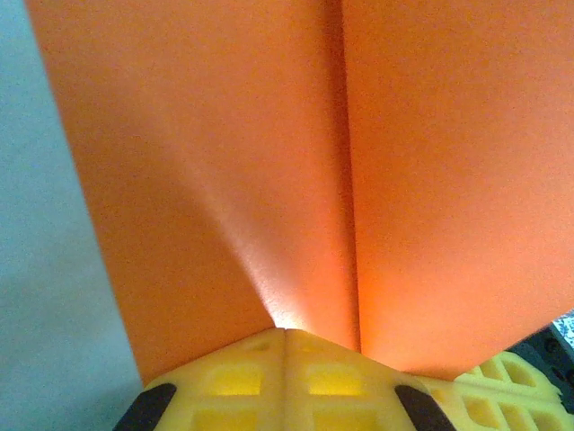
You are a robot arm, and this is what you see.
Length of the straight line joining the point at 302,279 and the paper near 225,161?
0.039 m
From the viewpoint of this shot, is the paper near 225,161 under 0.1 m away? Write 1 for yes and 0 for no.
1
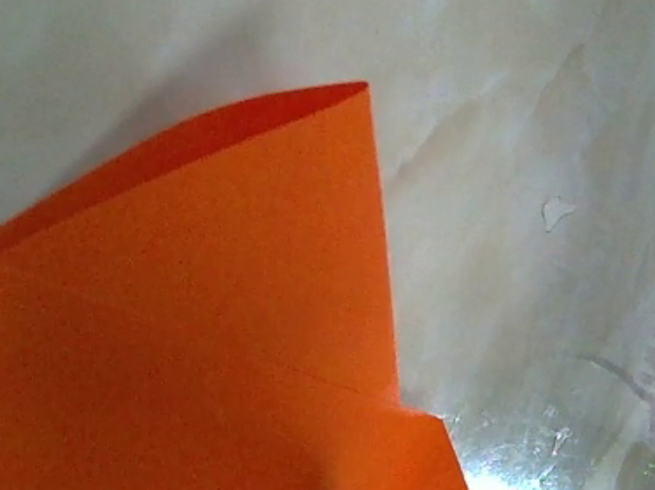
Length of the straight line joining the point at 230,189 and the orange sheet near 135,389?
0.020 m
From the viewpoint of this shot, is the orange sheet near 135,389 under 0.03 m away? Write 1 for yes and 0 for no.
0
